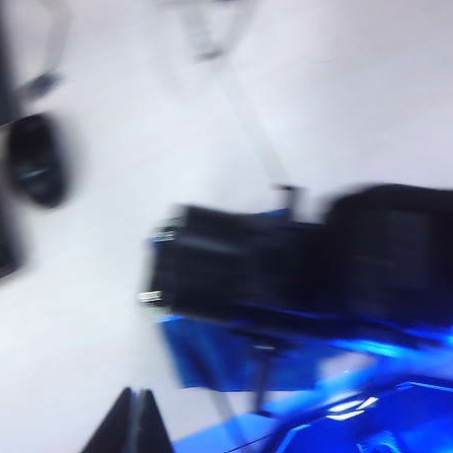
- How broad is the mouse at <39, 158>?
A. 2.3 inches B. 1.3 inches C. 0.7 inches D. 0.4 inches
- A. 2.3 inches
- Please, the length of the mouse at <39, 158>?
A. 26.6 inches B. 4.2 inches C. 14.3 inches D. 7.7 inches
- B. 4.2 inches
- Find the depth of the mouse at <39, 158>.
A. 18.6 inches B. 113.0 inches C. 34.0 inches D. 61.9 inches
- A. 18.6 inches
